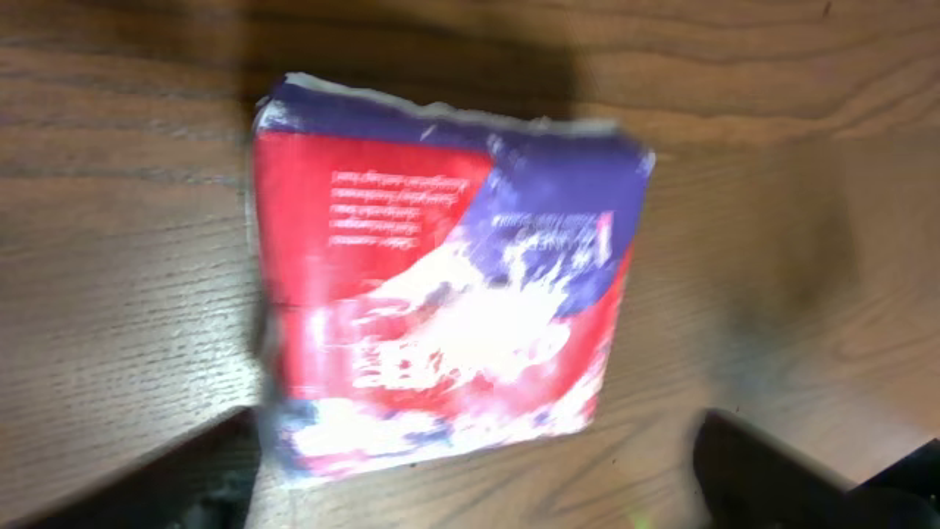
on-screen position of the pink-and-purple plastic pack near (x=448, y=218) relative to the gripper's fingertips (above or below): Above.
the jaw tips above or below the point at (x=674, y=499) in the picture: Above.
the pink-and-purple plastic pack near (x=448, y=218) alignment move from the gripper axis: Left: 0.7cm, then up: 2.4cm.
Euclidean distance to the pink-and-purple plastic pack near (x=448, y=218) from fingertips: 6.3cm.
